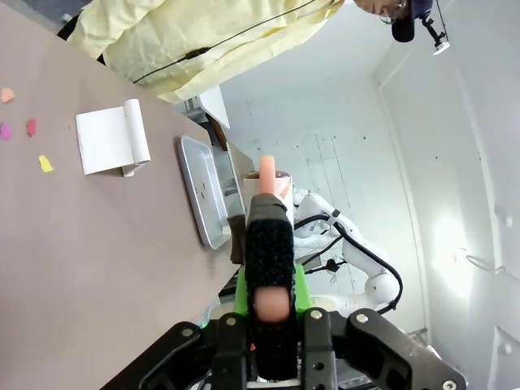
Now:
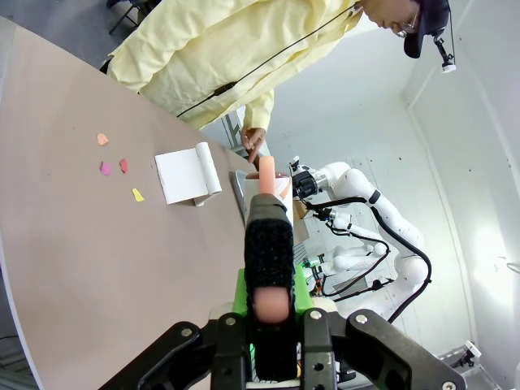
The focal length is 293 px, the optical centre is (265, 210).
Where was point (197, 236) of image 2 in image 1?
[121, 212]
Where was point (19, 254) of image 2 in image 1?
out of view
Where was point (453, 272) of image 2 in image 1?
[410, 258]
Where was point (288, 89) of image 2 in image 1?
hidden
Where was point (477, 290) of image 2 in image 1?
[433, 278]
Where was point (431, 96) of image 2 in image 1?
[403, 79]
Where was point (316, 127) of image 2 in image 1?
[281, 99]
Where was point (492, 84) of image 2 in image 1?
[471, 75]
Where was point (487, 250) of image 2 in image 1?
[447, 240]
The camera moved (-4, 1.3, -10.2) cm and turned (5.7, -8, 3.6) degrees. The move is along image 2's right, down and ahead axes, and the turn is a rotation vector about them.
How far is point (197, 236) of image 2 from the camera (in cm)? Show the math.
Match in image 1: (121, 212)
Lens distortion: too large to triangulate
Depth by eye: about 61.5 cm
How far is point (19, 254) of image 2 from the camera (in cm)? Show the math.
Match in image 1: out of view, so can't triangulate
Depth by eye: about 22.1 cm
